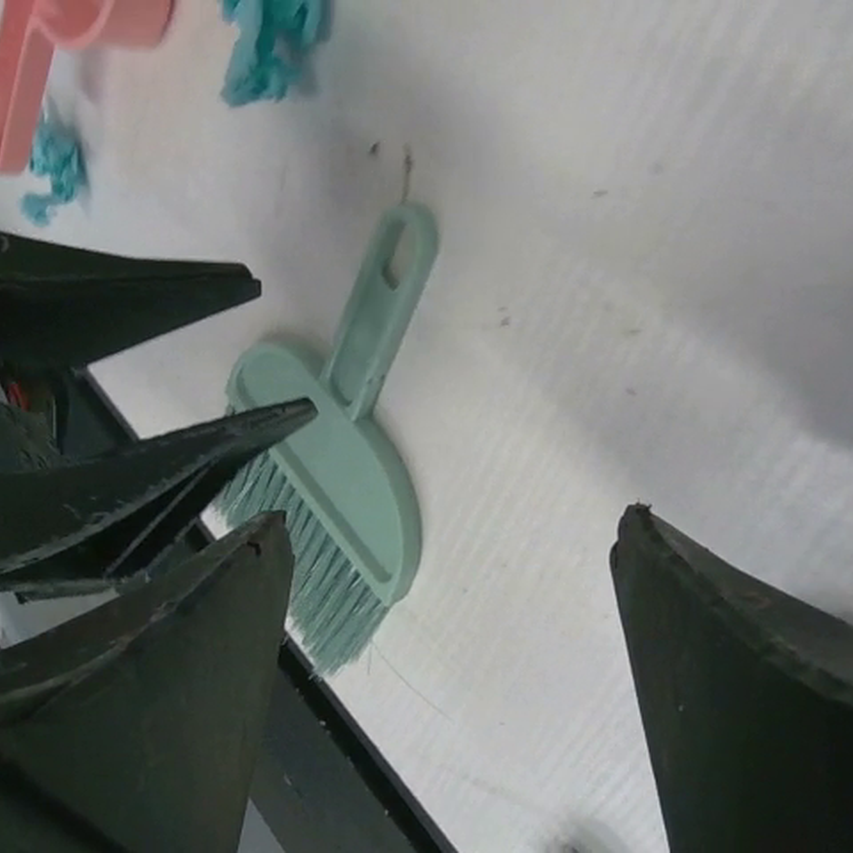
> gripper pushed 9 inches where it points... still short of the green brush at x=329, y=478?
No.
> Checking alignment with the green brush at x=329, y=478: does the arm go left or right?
Left, I think.
